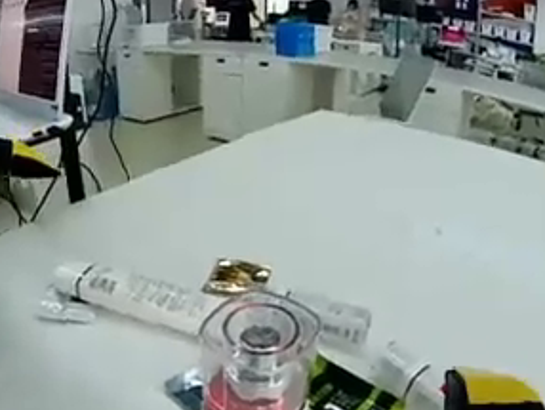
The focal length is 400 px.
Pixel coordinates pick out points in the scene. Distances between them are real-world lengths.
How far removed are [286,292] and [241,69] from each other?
8.769 feet

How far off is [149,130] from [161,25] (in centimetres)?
104.2

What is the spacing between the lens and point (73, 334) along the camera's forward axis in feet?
1.09

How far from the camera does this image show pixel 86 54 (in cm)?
379.1

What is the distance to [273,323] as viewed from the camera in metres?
0.14

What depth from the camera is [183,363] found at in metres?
0.32

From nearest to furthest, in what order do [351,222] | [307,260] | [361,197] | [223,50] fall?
[307,260], [351,222], [361,197], [223,50]

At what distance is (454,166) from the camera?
0.80 m

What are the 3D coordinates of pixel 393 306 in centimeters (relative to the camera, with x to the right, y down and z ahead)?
(12.8, 10.4, 39.8)

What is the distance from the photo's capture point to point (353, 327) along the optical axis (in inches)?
13.34

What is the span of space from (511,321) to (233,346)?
372 millimetres

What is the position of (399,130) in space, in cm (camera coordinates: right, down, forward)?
(34.6, -19.7, 103.7)

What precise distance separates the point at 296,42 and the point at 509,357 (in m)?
2.70

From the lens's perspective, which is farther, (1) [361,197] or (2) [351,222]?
(1) [361,197]

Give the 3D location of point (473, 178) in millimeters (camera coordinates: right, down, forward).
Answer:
(413, -52, 748)

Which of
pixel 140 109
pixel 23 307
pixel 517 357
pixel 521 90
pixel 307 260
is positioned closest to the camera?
pixel 517 357

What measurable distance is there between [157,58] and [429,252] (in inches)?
140.27

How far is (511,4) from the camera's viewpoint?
4714mm

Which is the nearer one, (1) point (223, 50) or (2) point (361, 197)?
(2) point (361, 197)

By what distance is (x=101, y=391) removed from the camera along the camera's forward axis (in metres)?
0.28

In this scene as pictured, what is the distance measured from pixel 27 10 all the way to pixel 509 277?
32.98 inches

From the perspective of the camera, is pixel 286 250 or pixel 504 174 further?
pixel 504 174

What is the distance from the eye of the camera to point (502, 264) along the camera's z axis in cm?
47.0
